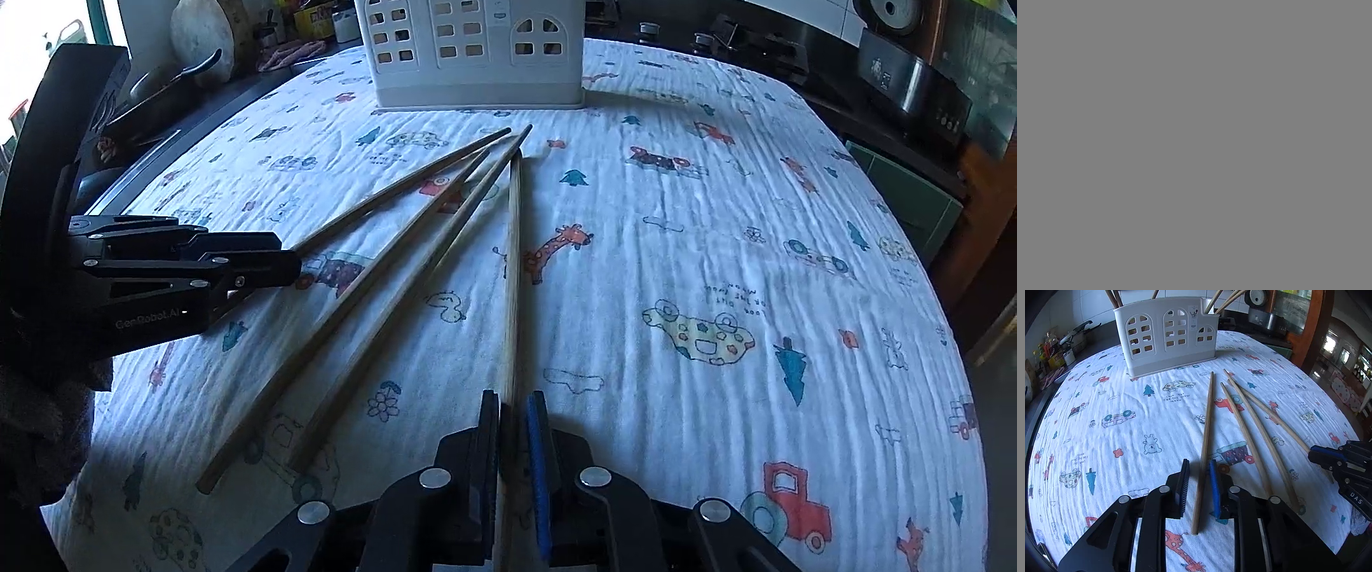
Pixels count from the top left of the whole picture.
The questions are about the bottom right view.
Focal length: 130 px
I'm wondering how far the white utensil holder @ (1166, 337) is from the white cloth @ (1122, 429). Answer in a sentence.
The segment joining the white cloth @ (1122, 429) and the white utensil holder @ (1166, 337) has a length of 16.9 cm.

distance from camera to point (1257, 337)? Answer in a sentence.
In camera coordinates, point (1257, 337) has a depth of 60.8 cm.

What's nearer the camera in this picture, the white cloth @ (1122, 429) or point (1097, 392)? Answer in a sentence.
Comparing how far the white cloth @ (1122, 429) and point (1097, 392) are from the camera, the nearer is the white cloth @ (1122, 429).

